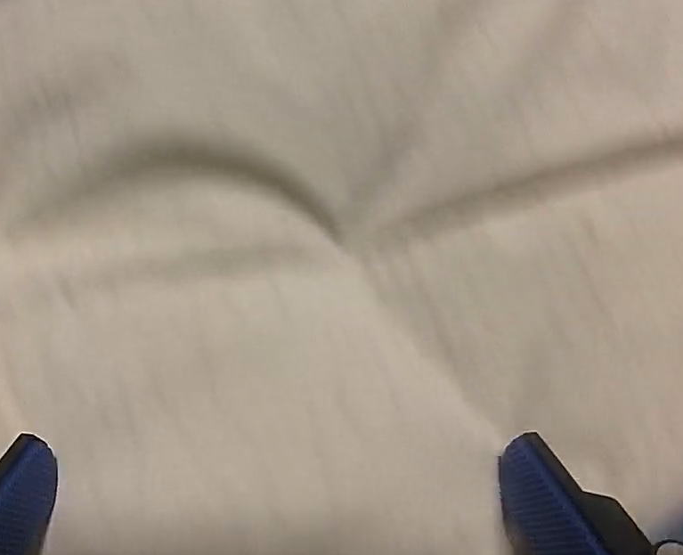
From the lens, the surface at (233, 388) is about 11.8 centimetres away.
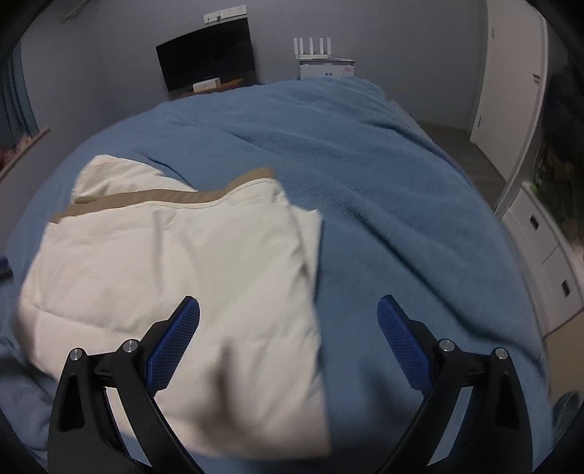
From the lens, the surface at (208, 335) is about 14.9 centimetres away.
